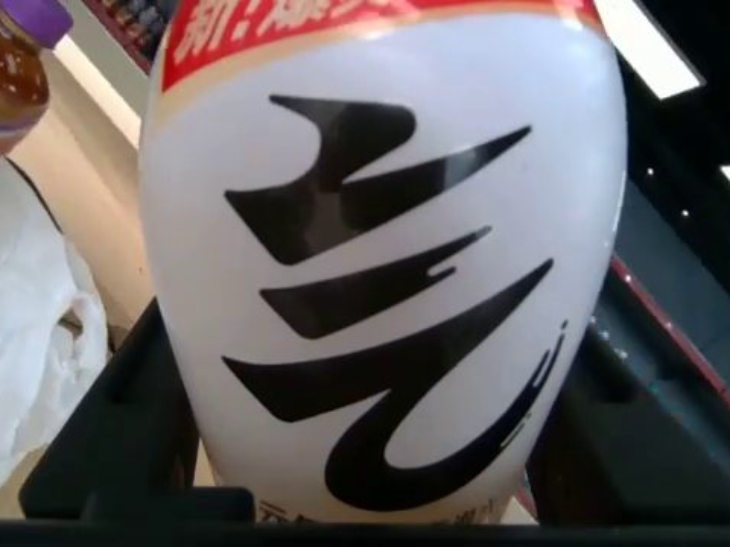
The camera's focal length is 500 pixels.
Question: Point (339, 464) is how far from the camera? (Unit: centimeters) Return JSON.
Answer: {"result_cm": 7.2}

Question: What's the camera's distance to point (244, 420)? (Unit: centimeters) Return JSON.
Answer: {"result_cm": 7.2}

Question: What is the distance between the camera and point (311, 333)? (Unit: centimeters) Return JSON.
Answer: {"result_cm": 6.1}

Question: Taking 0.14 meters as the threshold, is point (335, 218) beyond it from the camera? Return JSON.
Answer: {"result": false}

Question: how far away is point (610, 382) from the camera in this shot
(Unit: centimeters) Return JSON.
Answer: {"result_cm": 8.7}

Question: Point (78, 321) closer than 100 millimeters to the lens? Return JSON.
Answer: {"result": false}

